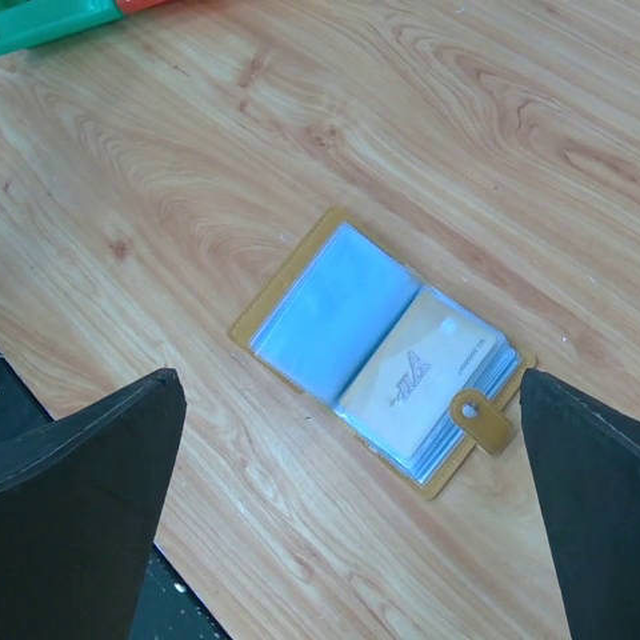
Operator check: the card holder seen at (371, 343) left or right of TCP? The lateral correction needed for the card holder is to the right.
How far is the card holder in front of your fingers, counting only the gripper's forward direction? Ignoring sideways offset, the card holder is ahead of the fingertips along the tool axis by 13 cm.
